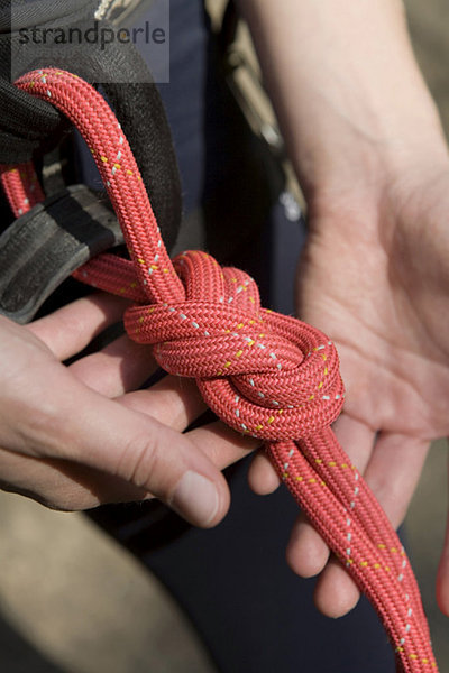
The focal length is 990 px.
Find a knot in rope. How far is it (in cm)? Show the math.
Location: (241, 352)
Endpoints: (140, 305), (333, 420)
Apparent size = sqrt((333 - 140)^2 + (420 - 305)^2) = 225 px
Physical size: about 7.8 cm
Distance = focal length * physical size / apparent size = 990 * 7.8 / 225 = 34.3 cm
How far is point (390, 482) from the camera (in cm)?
38.7
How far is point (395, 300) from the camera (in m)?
0.398
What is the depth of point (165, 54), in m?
0.380
